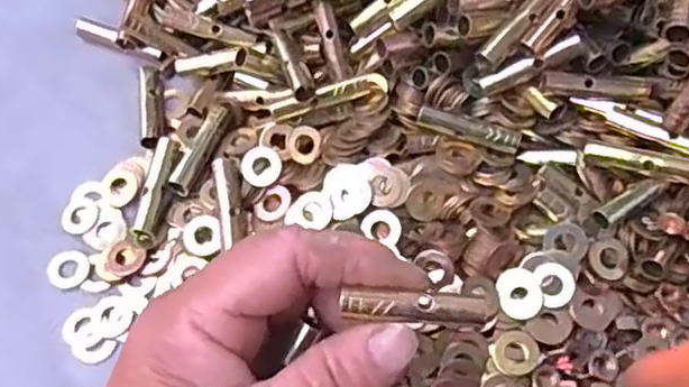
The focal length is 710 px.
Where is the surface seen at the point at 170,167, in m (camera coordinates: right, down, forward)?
(-0.074, -0.011, 0.302)

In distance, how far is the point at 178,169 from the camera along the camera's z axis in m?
0.30

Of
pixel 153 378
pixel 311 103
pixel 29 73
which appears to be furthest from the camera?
pixel 29 73

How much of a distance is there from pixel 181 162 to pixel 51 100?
0.08m

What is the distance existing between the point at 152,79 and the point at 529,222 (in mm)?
181

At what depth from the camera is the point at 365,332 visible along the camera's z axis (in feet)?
0.68

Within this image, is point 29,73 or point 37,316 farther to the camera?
point 29,73

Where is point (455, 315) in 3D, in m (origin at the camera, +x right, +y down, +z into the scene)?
(0.032, 0.036, 0.206)

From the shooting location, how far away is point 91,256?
0.969ft

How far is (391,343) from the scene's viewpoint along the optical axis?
0.679 feet

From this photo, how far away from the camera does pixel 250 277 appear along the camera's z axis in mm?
200

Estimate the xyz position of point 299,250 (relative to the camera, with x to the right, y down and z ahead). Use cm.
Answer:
(-1.3, 1.6, 20.4)

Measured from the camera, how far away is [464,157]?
29.4 centimetres

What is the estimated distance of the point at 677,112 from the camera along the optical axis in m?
0.27

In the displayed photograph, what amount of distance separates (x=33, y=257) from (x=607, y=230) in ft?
0.76

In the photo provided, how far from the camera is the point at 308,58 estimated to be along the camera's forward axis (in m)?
0.32

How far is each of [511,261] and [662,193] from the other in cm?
6.6

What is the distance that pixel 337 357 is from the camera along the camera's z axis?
203 millimetres

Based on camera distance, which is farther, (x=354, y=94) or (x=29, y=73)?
(x=29, y=73)

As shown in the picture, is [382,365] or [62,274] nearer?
[382,365]

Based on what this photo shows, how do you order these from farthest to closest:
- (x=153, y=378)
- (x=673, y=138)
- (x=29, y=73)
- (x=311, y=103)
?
1. (x=29, y=73)
2. (x=311, y=103)
3. (x=673, y=138)
4. (x=153, y=378)

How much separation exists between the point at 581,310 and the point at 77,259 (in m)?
0.20

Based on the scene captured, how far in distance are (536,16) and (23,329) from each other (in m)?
0.24
